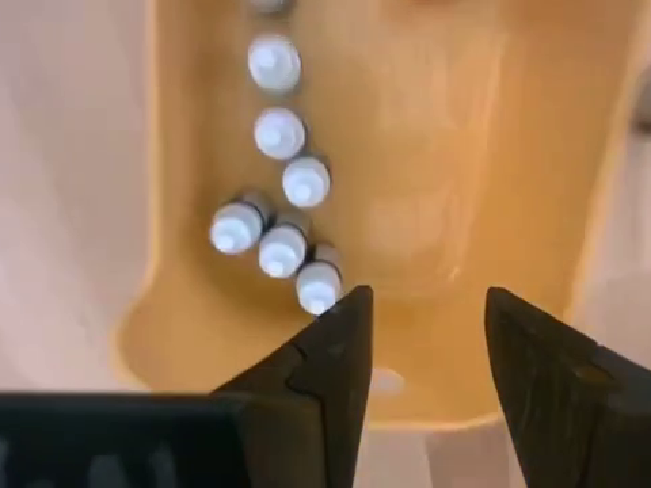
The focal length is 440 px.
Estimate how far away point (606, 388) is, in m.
0.062
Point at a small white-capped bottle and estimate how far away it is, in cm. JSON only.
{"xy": [318, 282], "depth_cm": 17.1}
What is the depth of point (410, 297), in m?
0.217
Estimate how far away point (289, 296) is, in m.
0.205
